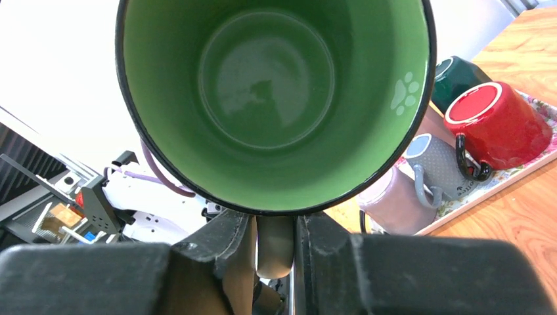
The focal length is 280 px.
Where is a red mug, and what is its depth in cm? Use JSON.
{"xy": [498, 127], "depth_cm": 33.3}
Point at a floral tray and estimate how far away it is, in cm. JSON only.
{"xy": [505, 177], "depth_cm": 35.3}
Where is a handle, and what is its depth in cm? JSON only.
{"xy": [486, 168], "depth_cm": 36.6}
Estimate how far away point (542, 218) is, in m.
0.293
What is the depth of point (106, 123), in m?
0.786
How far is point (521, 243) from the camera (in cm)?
29.4
